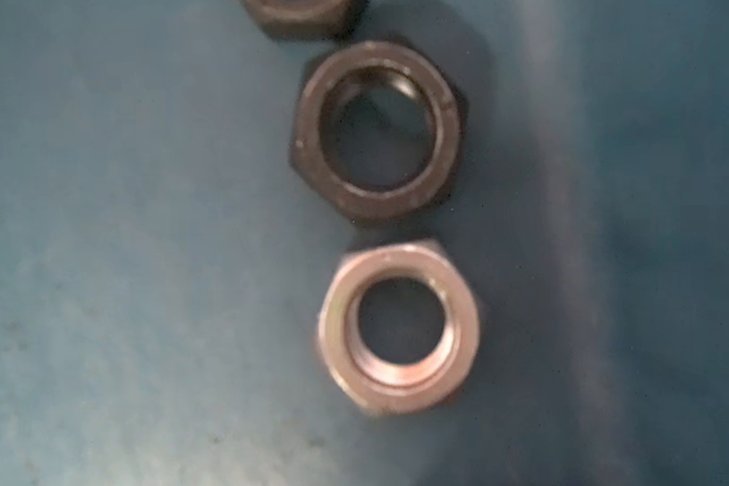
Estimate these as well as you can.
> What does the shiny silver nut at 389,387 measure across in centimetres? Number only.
2.5
